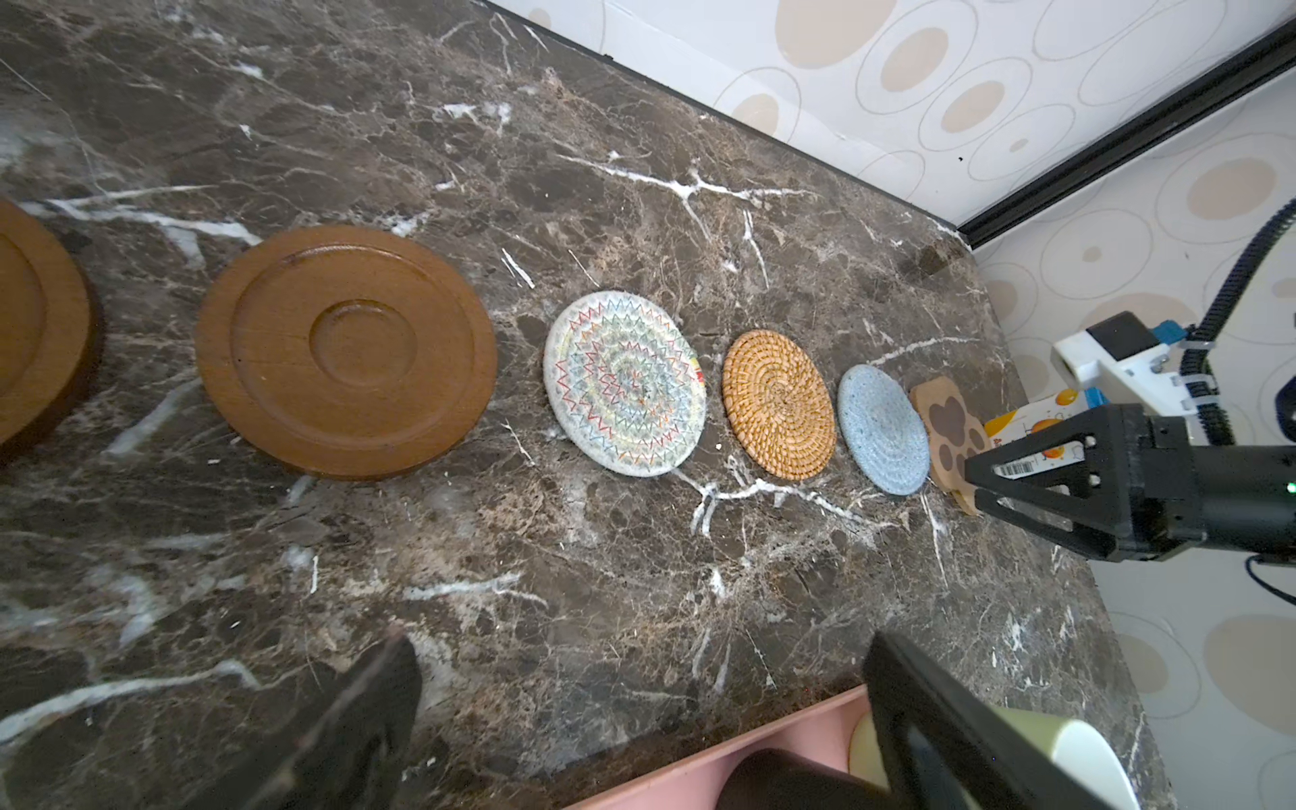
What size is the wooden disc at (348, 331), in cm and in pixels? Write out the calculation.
Actual span ≈ 10.7 cm
Edges: (325, 475), (366, 228)
Span in pixels = √((366 - 325)² + (475 - 228)²) = 250 px
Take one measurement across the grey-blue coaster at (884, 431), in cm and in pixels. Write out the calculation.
Actual span ≈ 10.8 cm
Edges: (846, 372), (918, 488)
Span in pixels = √((918 - 846)² + (488 - 372)²) = 137 px
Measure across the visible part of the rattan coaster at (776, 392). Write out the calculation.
Actual span ≈ 10.5 cm
Edges: (743, 334), (813, 474)
Span in pixels = √((813 - 743)² + (474 - 334)²) = 157 px
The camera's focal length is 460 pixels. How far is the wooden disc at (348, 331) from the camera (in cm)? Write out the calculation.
Depth = focal length × actual span / span in pixels = 460 × 10.7 / 250 = 19.7 cm
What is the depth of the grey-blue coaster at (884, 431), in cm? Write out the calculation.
Depth = focal length × actual span / span in pixels = 460 × 10.8 / 137 = 36.3 cm
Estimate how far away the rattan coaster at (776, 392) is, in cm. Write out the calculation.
Depth = focal length × actual span / span in pixels = 460 × 10.5 / 157 = 30.8 cm
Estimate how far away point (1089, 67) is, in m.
0.464
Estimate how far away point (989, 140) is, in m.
0.535
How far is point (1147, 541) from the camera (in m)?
0.279
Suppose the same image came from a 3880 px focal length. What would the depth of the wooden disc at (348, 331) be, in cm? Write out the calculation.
Depth = focal length × actual span / span in pixels = 3880 × 10.7 / 250 = 166.1 cm
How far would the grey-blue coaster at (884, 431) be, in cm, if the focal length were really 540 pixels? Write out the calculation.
Depth = focal length × actual span / span in pixels = 540 × 10.8 / 137 = 42.6 cm
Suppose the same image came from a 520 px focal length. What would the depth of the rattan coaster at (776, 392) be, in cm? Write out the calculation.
Depth = focal length × actual span / span in pixels = 520 × 10.5 / 157 = 34.8 cm
